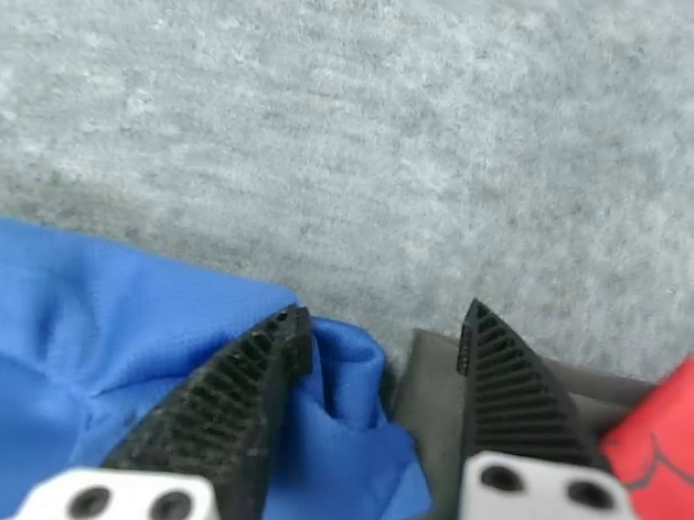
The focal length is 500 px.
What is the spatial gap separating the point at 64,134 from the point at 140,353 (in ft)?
0.216

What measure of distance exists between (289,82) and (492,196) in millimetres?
72

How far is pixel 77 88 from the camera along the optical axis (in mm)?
140

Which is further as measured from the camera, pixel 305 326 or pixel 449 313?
pixel 449 313

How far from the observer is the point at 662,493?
0.417 feet

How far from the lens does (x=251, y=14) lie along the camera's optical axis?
14.8cm

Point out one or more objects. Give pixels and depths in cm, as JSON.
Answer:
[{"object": "dark shirt", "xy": [426, 381], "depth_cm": 14.4}, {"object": "blue shirt", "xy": [107, 348], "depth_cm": 12.8}]

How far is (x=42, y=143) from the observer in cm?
13.8

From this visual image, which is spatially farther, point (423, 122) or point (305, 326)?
point (423, 122)

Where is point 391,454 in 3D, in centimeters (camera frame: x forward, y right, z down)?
(13.3, 1.2, 5.1)

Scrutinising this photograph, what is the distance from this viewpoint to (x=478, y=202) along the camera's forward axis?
0.159 meters

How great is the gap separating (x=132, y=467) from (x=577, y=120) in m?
0.160

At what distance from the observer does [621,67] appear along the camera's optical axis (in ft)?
0.552

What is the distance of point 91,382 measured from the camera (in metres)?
0.127

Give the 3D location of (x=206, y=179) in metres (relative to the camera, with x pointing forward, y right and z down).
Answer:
(0.145, -0.041, -0.024)

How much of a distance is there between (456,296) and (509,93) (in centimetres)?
6.8

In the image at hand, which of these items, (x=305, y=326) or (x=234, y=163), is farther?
(x=234, y=163)

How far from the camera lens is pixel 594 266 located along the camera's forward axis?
16.6cm
